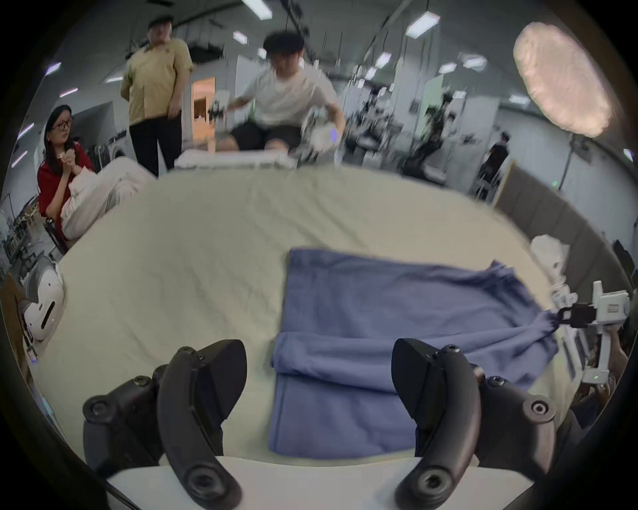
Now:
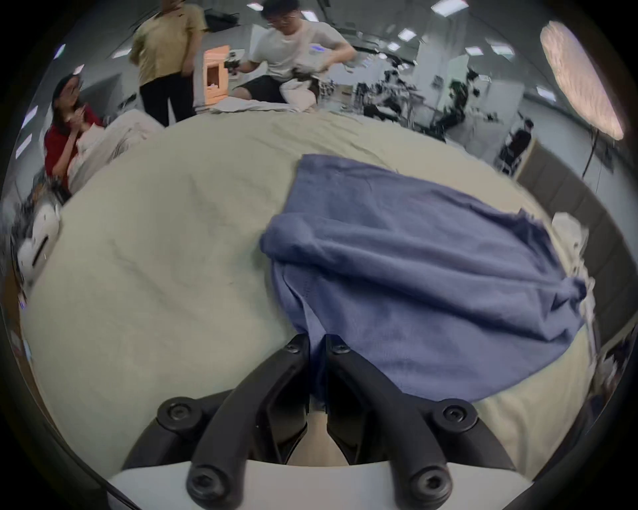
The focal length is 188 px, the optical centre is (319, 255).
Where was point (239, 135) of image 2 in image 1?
[229, 210]
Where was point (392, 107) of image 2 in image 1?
[372, 137]
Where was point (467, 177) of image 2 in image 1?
[443, 231]
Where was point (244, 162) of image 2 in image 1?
[239, 256]
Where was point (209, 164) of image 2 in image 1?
[206, 254]
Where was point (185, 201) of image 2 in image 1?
[194, 304]
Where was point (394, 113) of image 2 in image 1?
[374, 143]
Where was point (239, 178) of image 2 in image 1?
[237, 279]
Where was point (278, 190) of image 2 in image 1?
[274, 296]
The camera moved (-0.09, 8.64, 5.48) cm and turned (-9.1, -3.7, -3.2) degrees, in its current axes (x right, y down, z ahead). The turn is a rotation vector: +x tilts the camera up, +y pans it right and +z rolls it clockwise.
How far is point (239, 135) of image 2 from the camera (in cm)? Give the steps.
In image 1: (229, 210)
Lens distortion: too large to triangulate
Depth ≈ 33.7 cm
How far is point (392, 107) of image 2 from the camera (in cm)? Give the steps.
In image 1: (372, 137)
Lens distortion: too large to triangulate
Depth ≈ 285.9 cm
